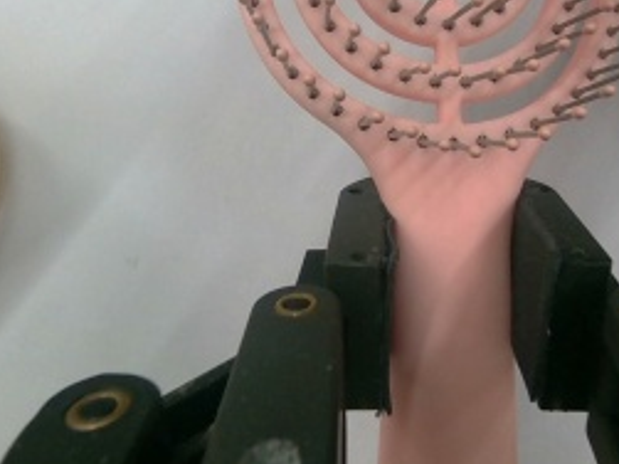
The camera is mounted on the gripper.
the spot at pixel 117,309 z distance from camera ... 18 cm
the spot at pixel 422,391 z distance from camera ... 8 cm
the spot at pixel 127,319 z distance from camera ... 17 cm
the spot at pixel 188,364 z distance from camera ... 17 cm
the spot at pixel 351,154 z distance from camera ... 18 cm
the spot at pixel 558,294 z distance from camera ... 7 cm
